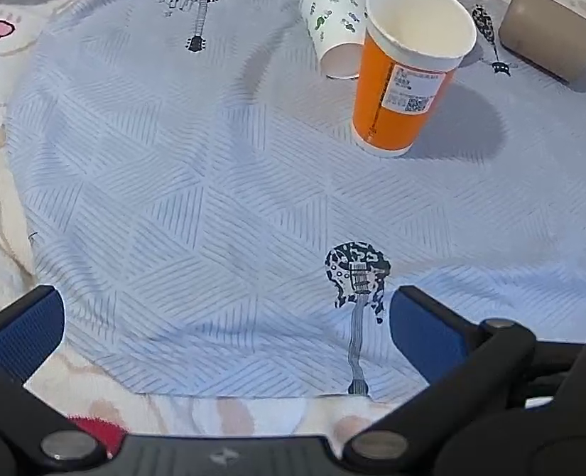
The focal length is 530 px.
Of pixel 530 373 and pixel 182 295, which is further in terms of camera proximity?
pixel 182 295

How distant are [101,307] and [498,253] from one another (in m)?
0.315

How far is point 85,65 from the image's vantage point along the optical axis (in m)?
0.465

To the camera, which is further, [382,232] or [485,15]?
[485,15]

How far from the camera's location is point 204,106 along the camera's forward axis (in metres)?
0.456

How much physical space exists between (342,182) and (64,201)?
0.227 metres

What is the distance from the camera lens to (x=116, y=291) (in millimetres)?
364

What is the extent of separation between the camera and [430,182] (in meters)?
0.449

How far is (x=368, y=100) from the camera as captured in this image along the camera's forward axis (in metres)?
0.407

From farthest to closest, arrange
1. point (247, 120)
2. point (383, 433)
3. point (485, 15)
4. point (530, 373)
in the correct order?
1. point (485, 15)
2. point (247, 120)
3. point (530, 373)
4. point (383, 433)

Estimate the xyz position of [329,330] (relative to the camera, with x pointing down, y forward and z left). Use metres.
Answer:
(0.066, 0.377, -0.027)

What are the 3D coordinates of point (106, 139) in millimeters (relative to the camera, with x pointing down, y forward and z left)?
(-83, 428, 159)

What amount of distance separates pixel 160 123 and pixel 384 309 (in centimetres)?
24.4

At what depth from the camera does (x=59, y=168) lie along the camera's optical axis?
40.4 cm

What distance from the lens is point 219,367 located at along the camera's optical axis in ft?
1.174

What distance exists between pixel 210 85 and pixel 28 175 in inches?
7.27

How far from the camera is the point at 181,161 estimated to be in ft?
1.388

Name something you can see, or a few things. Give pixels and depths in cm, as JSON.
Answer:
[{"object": "white patterned cup", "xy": [332, 28], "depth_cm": 45.7}, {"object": "orange paper cup", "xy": [406, 70], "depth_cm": 35.3}, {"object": "pale blue cloth", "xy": [214, 192], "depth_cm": 41.5}]
